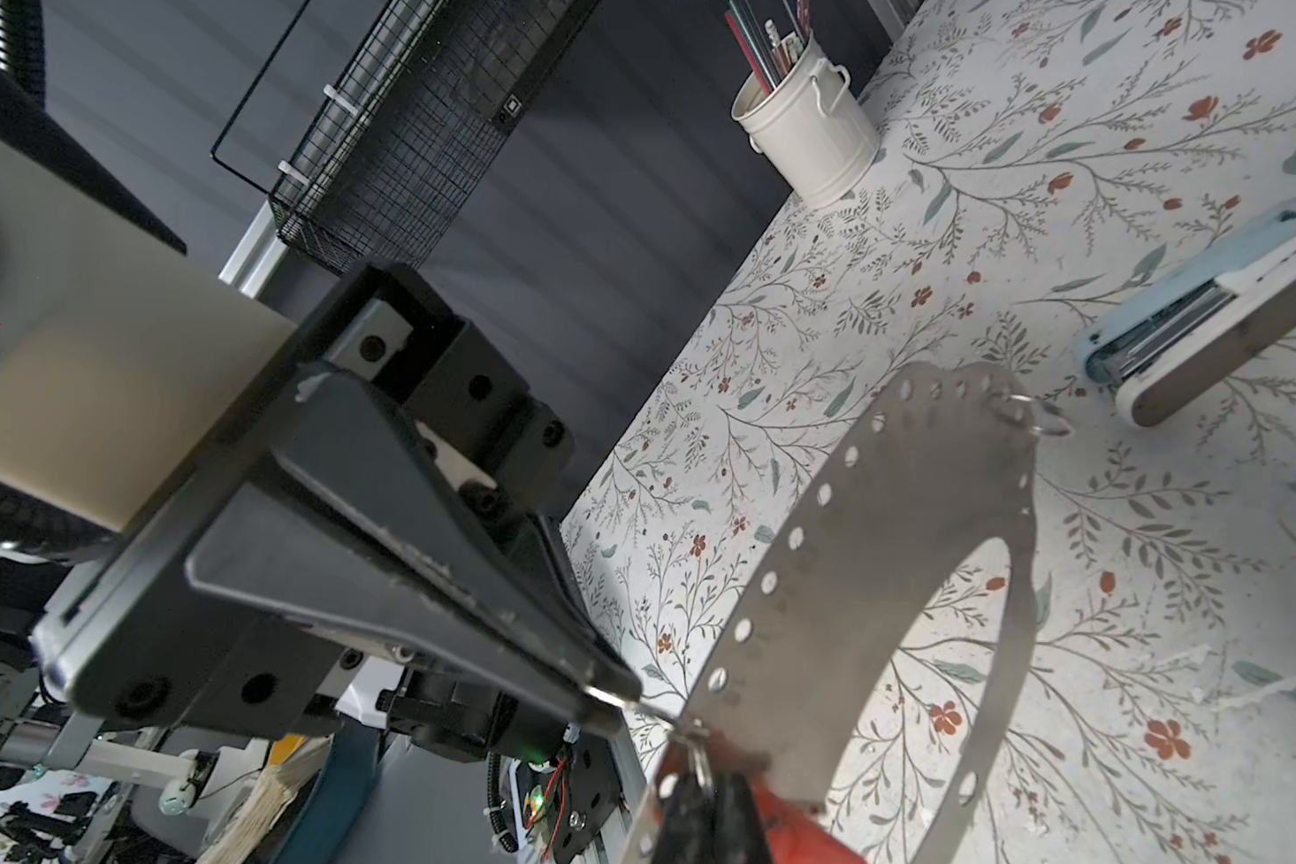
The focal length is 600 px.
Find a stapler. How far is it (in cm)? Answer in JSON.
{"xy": [1185, 333], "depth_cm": 26.3}
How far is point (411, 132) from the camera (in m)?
0.56
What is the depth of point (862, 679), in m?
0.13
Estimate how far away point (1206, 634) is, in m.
0.23
